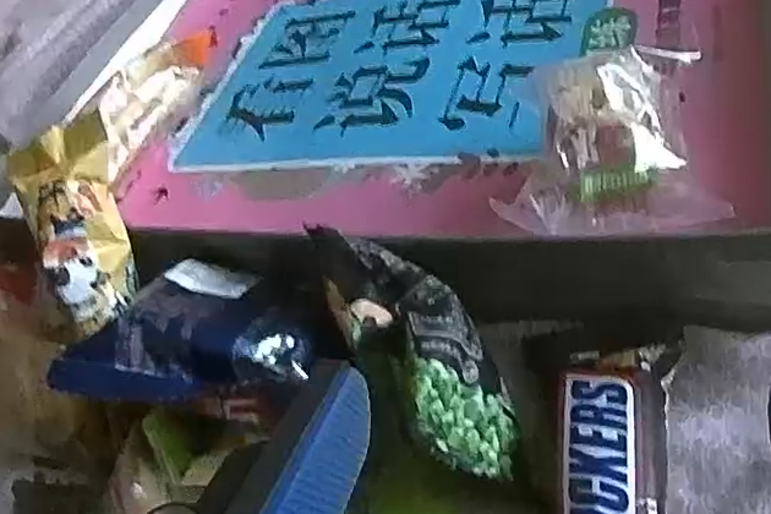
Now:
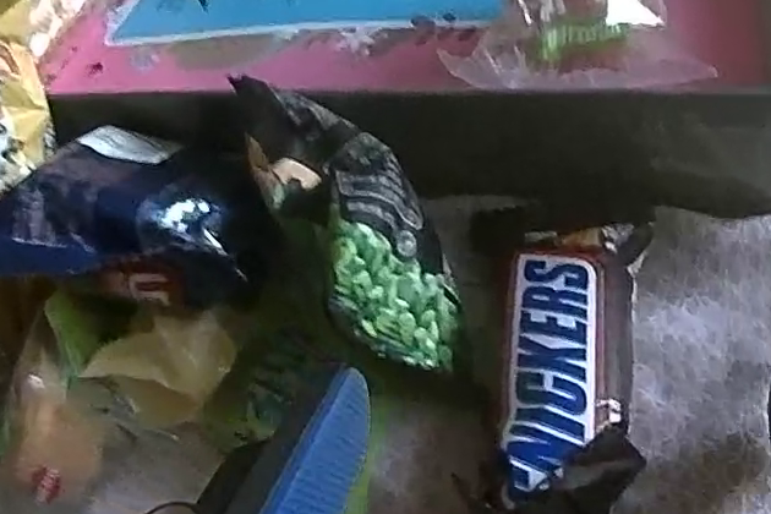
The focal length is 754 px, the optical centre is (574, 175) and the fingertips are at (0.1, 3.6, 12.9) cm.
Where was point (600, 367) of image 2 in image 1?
[639, 471]
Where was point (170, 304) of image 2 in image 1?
[260, 424]
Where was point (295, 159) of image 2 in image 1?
[369, 300]
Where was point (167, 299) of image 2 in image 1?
[257, 420]
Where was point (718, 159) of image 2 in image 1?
[738, 287]
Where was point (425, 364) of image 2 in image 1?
[489, 472]
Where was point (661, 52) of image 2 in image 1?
[685, 190]
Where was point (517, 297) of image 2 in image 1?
[566, 414]
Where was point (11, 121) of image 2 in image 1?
[96, 254]
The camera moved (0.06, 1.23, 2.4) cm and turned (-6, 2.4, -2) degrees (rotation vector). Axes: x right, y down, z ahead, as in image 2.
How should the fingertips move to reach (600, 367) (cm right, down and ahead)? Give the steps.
In image 1: (639, 471)
Lens distortion: too large to triangulate
Depth ≈ 12.8 cm
Right of the camera = (x − centre x) × depth ÷ focal length = (600 − 574) × 12.8 ÷ 754 = 0.4 cm
Down from the camera = (y − centre y) × depth ÷ focal length = (367 − 175) × 12.8 ÷ 754 = 3.3 cm
Offset = (right, down, depth) − fingertips = (0.4, 3.3, 12.8) − (0.1, 3.6, 12.9) = (0.3, -0.3, -0.1) cm
Between the fingers? yes
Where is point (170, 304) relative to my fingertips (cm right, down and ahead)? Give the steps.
In image 1: (260, 424)
Lens distortion: too large to triangulate
Depth ≈ 13.7 cm
Right of the camera ≈ -8.3 cm
Down from the camera ≈ 2.6 cm
Offset = (right, down, depth) − fingertips = (-8.3, 2.6, 13.7) − (0.1, 3.6, 12.9) = (-8.4, -1.0, 0.8) cm
Between the fingers? no
